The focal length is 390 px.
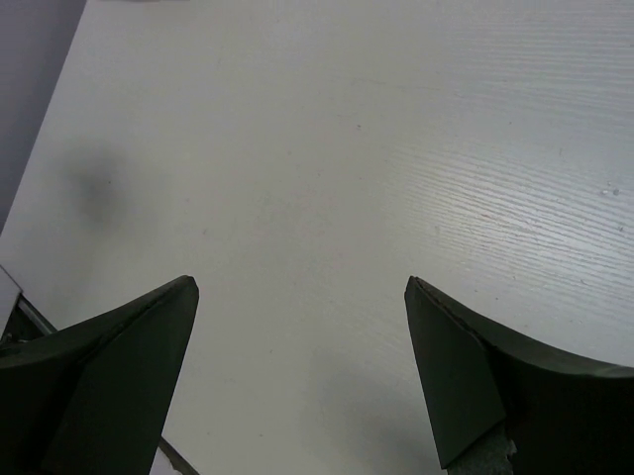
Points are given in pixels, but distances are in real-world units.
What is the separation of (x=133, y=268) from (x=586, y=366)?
0.462m

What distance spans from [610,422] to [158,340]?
0.349ft

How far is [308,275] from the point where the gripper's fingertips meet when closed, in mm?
179

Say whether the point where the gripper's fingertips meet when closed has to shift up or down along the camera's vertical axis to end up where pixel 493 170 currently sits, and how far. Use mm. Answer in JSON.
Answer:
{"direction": "up", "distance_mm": 67}

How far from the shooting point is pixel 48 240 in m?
0.562

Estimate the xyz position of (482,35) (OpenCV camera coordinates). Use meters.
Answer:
(0.125, -0.157, 0.289)

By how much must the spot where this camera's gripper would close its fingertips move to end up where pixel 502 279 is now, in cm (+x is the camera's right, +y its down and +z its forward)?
(12.8, 0.7, 10.4)

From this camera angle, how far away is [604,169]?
23.6 cm

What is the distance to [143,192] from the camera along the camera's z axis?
46.5 centimetres

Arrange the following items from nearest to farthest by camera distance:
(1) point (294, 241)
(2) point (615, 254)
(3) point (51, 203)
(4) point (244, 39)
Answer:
1. (2) point (615, 254)
2. (1) point (294, 241)
3. (4) point (244, 39)
4. (3) point (51, 203)

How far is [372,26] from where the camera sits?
0.341 m

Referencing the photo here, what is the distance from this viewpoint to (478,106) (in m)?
0.281

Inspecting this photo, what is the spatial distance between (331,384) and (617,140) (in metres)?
0.254

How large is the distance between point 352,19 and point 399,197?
0.595 feet

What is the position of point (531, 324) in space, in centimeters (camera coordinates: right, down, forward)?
(13.4, 5.1, 24.1)

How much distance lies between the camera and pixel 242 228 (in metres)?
0.375

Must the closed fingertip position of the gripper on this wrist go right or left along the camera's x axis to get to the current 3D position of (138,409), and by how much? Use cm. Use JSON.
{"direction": "left", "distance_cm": 4.1}

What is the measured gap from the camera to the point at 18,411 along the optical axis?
0.200ft

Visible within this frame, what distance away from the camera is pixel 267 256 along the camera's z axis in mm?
353

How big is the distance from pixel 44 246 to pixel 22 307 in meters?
0.093

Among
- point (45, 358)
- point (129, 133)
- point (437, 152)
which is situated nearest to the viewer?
point (45, 358)

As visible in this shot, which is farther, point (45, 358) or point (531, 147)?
point (531, 147)

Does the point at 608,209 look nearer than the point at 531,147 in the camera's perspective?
Yes

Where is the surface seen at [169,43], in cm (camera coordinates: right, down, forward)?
(-18.9, -25.8, 49.4)

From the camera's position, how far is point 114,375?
0.090 metres

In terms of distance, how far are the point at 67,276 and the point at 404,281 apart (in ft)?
1.522
